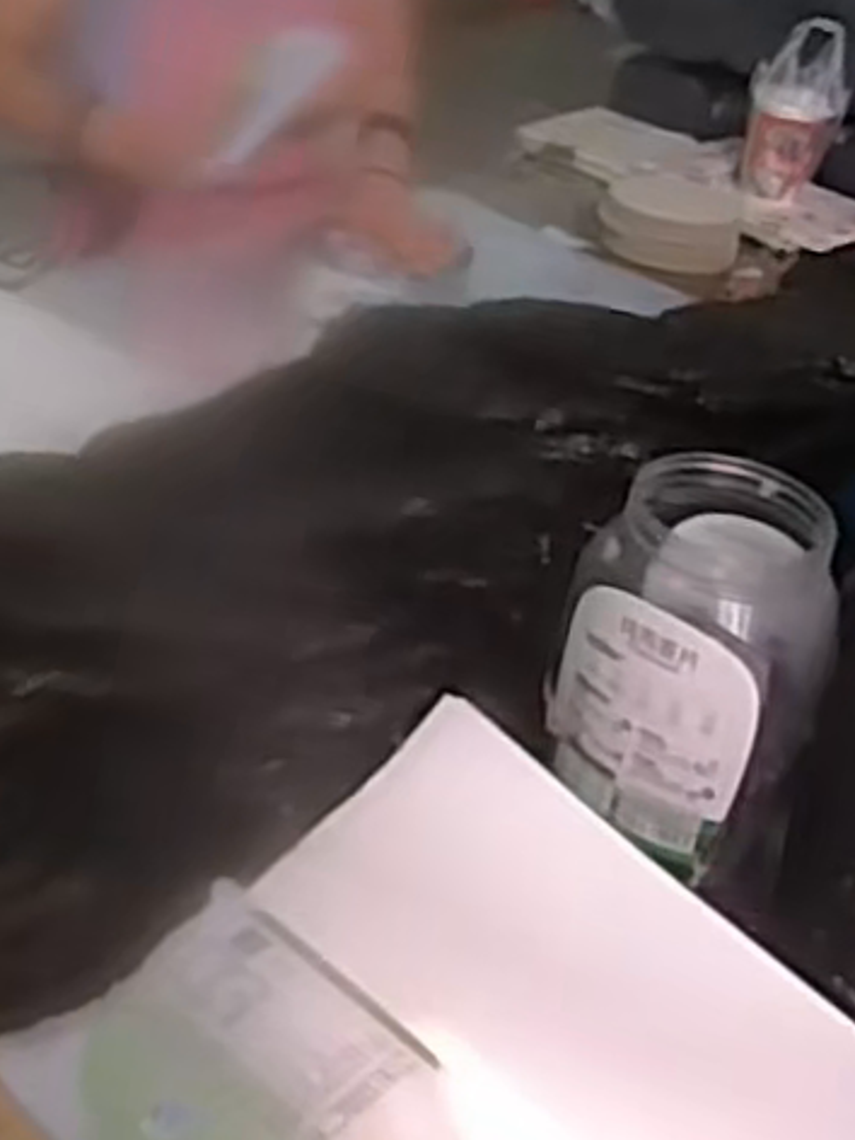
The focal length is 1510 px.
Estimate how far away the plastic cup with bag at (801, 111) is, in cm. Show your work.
Edges: (808, 19), (784, 203)
True size ≈ 21.5 cm
Apparent size = √((808 − 784)² + (203 − 19)²) = 186 px
Distance = focal length × true size / apparent size = 1510 × 21.5 / 186 = 174.5 cm
